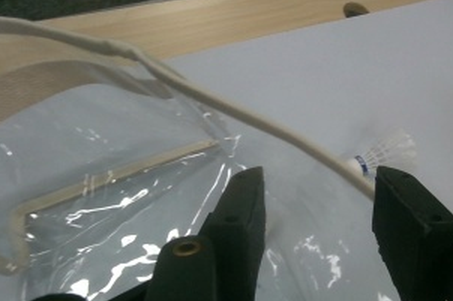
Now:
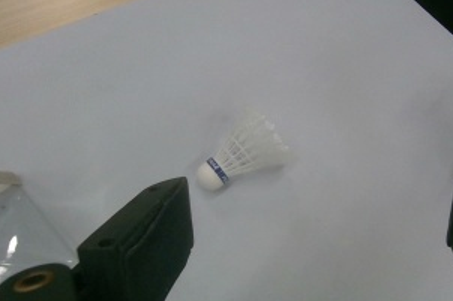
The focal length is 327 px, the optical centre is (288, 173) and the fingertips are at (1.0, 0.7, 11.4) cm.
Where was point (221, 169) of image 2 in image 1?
[365, 166]
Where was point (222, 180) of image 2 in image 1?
[364, 174]
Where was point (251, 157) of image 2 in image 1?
[390, 162]
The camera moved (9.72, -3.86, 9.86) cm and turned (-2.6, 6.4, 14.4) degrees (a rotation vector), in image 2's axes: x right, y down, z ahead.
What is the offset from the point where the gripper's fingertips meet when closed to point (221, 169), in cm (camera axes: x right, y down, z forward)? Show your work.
Same point in image 1: (365, 166)
Lens distortion: small
With the camera's turn undone = (365, 166) rotated by (2.6, -6.4, -14.4) degrees = (322, 137)
Shift in x = 322 - 221 = 101 px
Pixels from centre = 322 - 288 = 34 px
Depth = (focal length * move right - pixels from centre * move ahead) / shift = (327 * 9.72 - 34 * 9.86) / 101 = (3178.44 - 335.24) / 101 = 2843.2 / 101 = 28.2 cm
Right of the camera = (x - centre x) * depth / focal length = (221 - 288) * 28.2 / 327 = -5.8 cm
Down from the camera = (y - centre y) * depth / focal length = (169 - 173) * 28.2 / 327 = -0.3 cm
From the fingertips = (right, down, depth) - fingertips = (-5.8, -0.3, 28.2) - (1.0, 0.7, 11.4) = (-6.8, -1.0, 16.8) cm
Between the fingers? no
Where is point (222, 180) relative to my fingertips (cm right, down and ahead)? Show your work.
Same point in image 1: (364, 174)
Lens distortion: small
With the camera's turn undone = (364, 174) rotated by (2.6, -6.4, -14.4) degrees = (323, 145)
Shift in x = 323 - 222 = 101 px
Pixels from centre = 323 - 288 = 35 px
Depth = (focal length * move right - pixels from centre * move ahead) / shift = (327 * 9.72 - 35 * 9.86) / 101 = (3178.44 - 345.1) / 101 = 2833.34 / 101 = 28.1 cm
Right of the camera = (x - centre x) * depth / focal length = (222 - 288) * 28.1 / 327 = -5.7 cm
Down from the camera = (y - centre y) * depth / focal length = (180 - 173) * 28.1 / 327 = 0.6 cm
From the fingertips = (right, down, depth) - fingertips = (-5.7, 0.6, 28.1) - (1.0, 0.7, 11.4) = (-6.7, -0.1, 16.7) cm
Between the fingers? no
